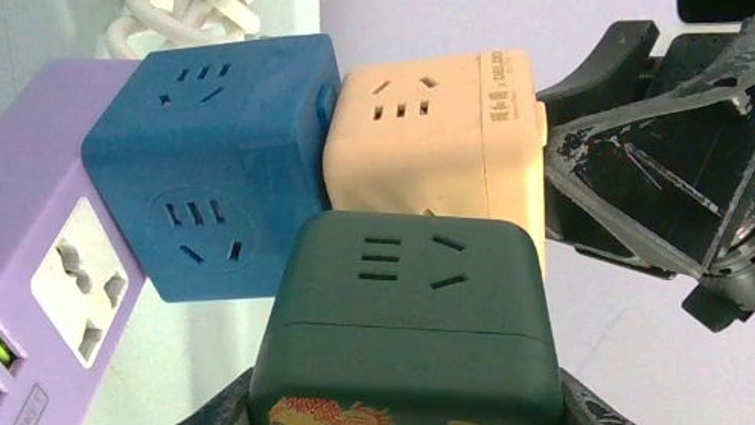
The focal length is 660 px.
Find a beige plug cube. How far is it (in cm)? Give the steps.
Location: (436, 140)
Endpoints: (325, 156), (541, 159)
Size in the image = sqrt((541 - 325)**2 + (159 - 156)**2) = 216 px
True size ~ 5.7 cm
Depth = focal length * true size / size in the image = 660 * 5.7 / 216 = 17.4 cm
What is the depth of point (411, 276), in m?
0.13
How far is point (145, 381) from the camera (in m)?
0.27
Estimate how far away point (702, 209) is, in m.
0.23
